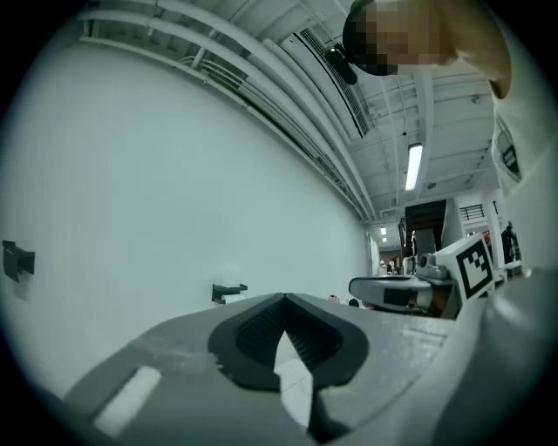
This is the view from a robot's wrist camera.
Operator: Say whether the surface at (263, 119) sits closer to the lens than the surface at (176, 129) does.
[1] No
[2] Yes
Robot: 1
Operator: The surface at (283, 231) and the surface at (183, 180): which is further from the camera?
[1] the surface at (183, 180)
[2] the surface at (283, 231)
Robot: 2
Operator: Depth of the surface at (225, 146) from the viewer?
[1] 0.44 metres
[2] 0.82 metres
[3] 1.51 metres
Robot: 2
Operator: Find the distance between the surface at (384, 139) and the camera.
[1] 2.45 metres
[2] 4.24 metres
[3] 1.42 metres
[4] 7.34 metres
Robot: 3
